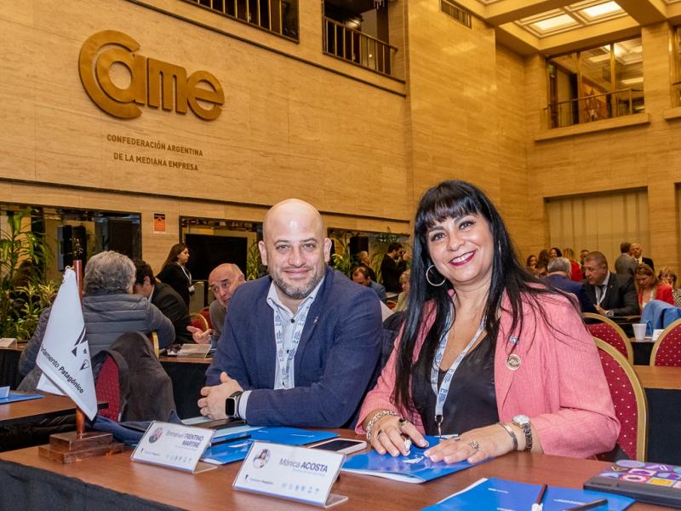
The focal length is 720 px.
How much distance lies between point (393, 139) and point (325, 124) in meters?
1.88

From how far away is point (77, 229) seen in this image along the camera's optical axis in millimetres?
8555

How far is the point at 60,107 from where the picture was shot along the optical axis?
835 cm

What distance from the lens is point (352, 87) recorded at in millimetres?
12492

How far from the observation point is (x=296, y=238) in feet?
8.32

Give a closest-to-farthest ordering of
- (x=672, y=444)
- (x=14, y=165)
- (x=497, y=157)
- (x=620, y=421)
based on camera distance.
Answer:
(x=620, y=421), (x=672, y=444), (x=14, y=165), (x=497, y=157)

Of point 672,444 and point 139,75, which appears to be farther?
point 139,75

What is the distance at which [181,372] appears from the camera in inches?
189

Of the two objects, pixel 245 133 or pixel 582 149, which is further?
pixel 582 149

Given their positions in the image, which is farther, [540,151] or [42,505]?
[540,151]

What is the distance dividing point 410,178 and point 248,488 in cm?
1240

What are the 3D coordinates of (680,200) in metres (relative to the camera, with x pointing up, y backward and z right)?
(1.17, -15.23, 7.24)

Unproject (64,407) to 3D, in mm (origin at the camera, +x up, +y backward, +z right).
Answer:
(-597, -2811, -1085)

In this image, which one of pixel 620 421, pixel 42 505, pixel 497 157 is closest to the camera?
pixel 42 505

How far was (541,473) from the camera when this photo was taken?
1432mm

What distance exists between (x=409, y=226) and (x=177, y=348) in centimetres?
888

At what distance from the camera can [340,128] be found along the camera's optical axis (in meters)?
12.2

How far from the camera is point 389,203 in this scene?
13172 millimetres

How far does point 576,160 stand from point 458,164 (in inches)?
144

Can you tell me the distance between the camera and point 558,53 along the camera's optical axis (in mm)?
17234

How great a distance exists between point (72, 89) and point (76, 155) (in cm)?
79

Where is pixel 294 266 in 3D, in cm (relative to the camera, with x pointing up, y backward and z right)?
(-4, -253, -16)

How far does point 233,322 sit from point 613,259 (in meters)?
15.0
